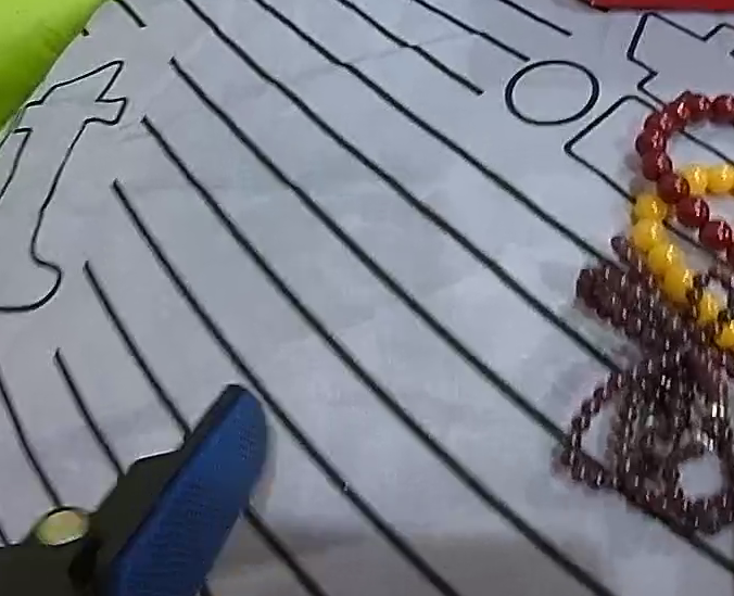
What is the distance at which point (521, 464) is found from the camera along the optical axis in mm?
124

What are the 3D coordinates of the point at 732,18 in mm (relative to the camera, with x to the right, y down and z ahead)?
(112, -86, 173)

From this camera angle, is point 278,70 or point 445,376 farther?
point 278,70

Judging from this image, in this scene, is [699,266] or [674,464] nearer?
[674,464]

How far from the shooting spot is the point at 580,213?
14.9 cm

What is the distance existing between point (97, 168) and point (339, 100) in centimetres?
7.5

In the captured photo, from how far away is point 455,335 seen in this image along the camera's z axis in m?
0.140

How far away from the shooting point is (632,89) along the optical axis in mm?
165

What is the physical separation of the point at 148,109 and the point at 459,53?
9.7cm

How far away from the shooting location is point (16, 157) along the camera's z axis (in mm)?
195

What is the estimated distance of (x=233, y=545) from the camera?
0.126 m

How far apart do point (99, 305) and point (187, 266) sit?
2.6 cm

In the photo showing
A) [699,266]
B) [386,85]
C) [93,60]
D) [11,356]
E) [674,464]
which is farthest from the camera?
[93,60]

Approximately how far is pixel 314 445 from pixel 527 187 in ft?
0.256

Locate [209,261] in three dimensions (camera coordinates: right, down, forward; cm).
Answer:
(-3.9, -0.8, 16.1)

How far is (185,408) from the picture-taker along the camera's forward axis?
0.142 metres

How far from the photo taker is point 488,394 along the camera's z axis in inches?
5.21
